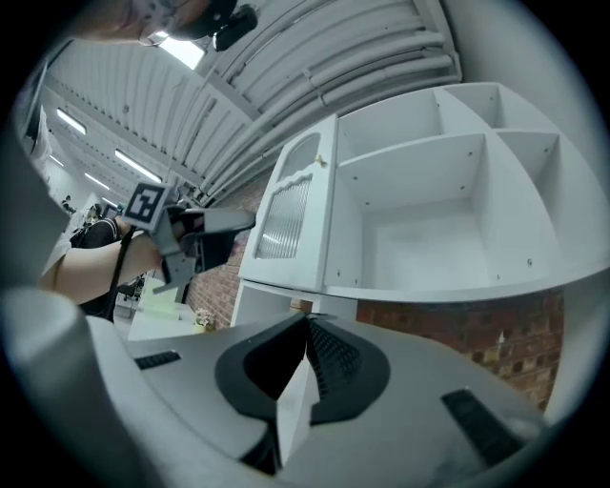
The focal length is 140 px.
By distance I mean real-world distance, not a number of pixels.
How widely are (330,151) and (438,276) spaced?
47.6 centimetres

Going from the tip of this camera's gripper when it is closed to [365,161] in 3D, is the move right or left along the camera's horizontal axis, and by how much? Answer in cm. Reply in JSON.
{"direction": "right", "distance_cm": 15.7}

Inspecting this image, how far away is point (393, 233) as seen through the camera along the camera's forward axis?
0.44 meters

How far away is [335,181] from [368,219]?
0.24 m

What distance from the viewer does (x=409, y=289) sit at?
35.3 centimetres

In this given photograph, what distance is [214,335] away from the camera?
63 millimetres

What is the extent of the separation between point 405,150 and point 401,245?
0.916 ft

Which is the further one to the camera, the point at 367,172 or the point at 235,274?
the point at 235,274

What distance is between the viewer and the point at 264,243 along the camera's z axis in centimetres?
41.3

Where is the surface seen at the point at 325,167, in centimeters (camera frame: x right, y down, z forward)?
(5.1, -19.5, 35.6)

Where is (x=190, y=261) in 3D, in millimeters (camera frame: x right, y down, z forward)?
(-160, 29, 165)

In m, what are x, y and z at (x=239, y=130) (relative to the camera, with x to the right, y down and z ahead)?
(-0.843, -1.400, 1.456)

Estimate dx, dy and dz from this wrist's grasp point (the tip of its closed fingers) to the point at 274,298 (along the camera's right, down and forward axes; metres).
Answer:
(-0.107, 0.157, 0.385)

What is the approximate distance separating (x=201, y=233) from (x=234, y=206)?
1.76 m

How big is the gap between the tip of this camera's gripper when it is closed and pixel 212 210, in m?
0.17

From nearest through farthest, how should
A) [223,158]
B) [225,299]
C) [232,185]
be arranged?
[225,299] → [223,158] → [232,185]

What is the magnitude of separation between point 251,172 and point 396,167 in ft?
6.17

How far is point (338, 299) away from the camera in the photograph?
30.3cm

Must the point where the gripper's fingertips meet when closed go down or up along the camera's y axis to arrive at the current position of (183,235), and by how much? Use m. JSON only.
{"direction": "up", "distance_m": 0.060}

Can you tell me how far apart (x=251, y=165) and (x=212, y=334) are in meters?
1.82

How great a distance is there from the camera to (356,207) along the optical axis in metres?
0.47

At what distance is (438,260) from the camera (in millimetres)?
325

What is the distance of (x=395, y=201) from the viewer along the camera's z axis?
0.43 metres

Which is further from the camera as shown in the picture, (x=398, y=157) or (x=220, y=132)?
(x=220, y=132)

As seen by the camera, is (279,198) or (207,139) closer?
(279,198)

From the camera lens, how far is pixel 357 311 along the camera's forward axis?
1.526 ft

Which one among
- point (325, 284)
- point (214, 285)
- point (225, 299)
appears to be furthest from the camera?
point (214, 285)
